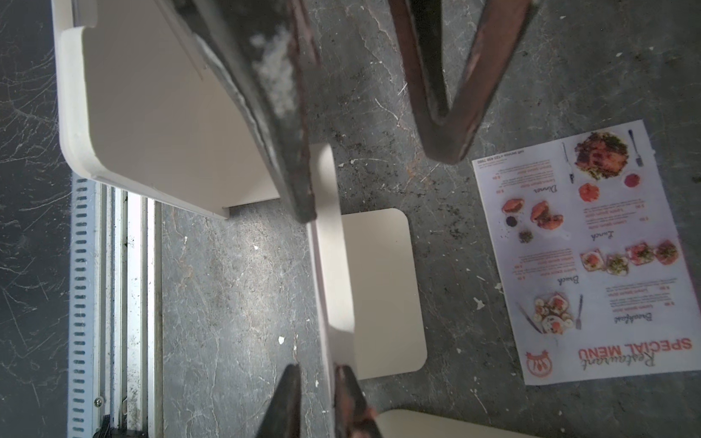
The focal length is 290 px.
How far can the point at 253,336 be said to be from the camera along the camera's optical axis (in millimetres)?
310

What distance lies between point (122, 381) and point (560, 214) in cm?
51.0

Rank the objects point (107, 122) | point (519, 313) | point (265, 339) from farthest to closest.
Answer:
point (265, 339)
point (519, 313)
point (107, 122)

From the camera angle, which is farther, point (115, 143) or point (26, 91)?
point (26, 91)

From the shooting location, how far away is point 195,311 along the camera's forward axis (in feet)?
1.047

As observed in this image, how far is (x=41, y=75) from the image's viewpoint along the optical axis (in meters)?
0.360

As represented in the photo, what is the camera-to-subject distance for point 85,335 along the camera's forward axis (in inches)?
13.20

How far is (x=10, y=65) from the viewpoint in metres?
0.368

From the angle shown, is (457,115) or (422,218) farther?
(422,218)

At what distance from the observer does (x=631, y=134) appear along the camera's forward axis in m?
0.277

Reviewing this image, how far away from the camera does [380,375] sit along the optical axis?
0.290 m

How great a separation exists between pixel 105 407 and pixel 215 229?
25.2cm

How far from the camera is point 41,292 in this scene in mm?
345

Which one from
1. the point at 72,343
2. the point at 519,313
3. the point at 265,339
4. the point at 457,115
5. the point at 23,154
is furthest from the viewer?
the point at 23,154

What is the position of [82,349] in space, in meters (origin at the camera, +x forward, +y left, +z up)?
(0.335, 0.347, -0.158)

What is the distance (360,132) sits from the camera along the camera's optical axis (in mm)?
305

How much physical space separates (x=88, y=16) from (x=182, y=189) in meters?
0.103

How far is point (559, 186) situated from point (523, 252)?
0.064m

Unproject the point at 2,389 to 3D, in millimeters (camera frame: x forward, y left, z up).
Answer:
(346, 482, -221)

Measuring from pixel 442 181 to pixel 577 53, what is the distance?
0.160 meters

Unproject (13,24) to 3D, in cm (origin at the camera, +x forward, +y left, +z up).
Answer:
(36.9, 50.4, 27.3)

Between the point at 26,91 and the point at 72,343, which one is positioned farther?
the point at 26,91

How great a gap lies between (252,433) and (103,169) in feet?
1.012
